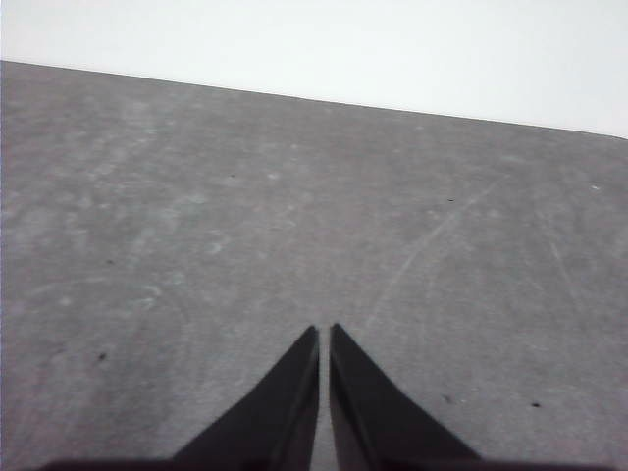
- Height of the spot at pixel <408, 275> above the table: 0.0 inches.
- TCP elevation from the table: 4.7 inches.
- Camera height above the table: 8.3 inches.
